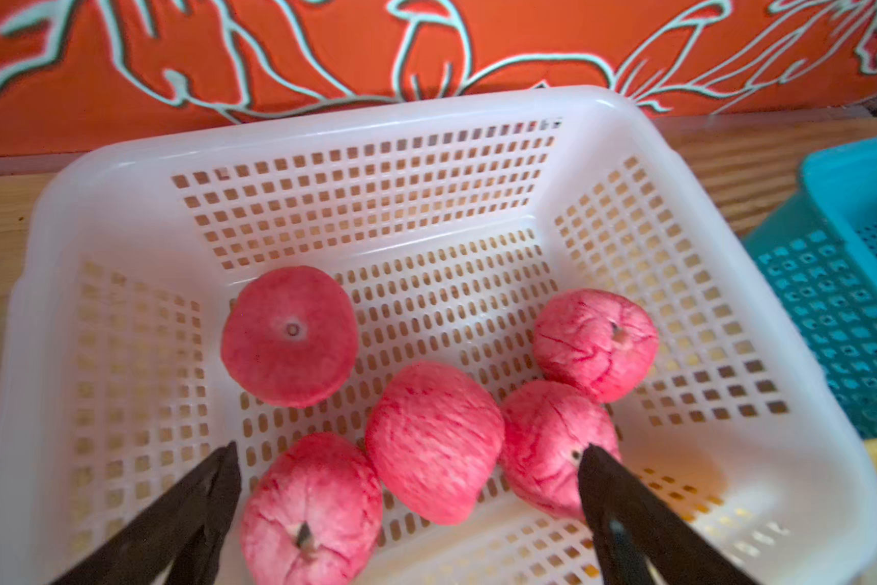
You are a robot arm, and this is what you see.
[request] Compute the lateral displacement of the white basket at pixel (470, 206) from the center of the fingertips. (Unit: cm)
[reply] right: 4.9 cm
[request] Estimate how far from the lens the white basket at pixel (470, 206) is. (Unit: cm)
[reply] 27.5 cm
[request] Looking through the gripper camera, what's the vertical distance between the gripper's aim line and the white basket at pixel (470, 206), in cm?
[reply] up: 0.6 cm
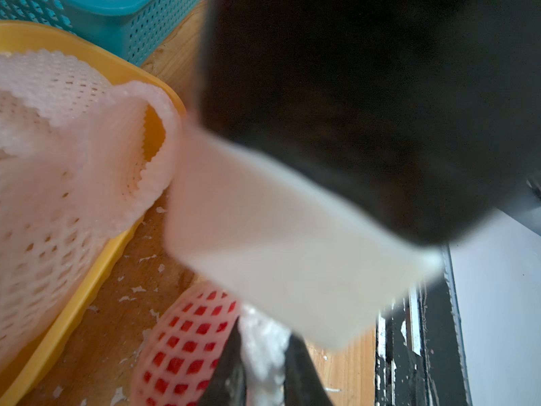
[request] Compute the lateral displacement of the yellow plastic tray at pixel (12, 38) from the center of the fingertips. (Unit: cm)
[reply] left: 19.4 cm
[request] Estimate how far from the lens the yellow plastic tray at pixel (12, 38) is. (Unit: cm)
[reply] 17.4 cm
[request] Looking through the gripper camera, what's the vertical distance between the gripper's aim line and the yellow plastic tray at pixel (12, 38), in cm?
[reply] up: 11.0 cm
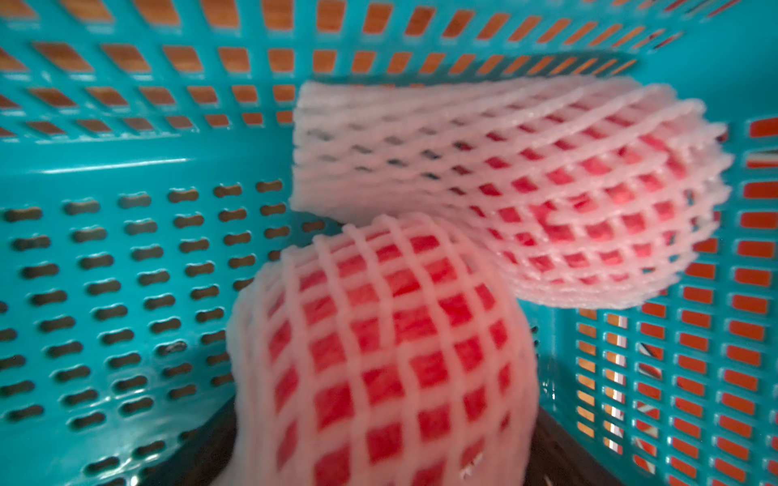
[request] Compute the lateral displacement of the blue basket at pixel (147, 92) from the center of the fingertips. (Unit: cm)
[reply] left: 6.5 cm
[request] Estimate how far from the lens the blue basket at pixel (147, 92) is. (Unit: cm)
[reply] 7.5 cm
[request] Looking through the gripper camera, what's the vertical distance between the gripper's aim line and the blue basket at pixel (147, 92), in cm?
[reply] up: 8.8 cm
